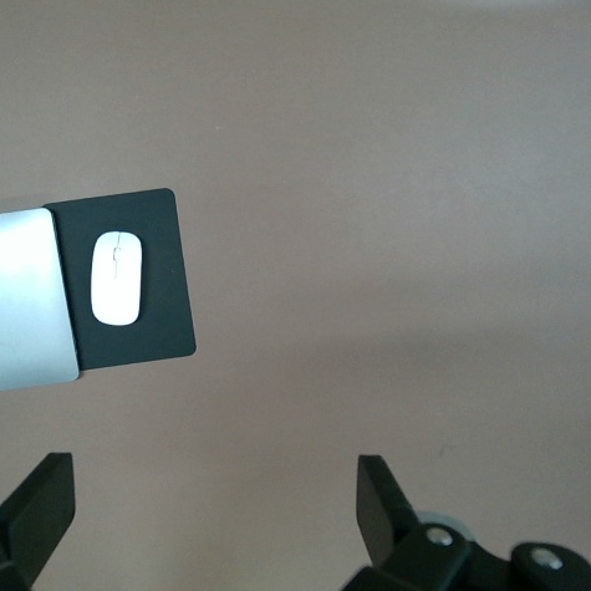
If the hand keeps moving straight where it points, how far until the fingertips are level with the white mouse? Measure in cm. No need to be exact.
About 42 cm

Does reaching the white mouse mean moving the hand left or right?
Left

